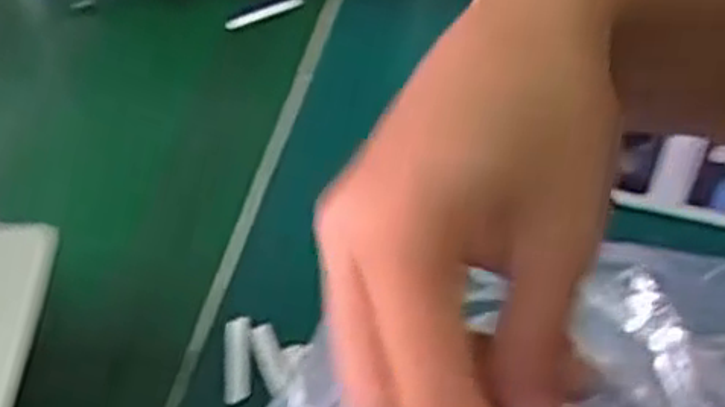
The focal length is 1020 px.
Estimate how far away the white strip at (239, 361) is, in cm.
47.8
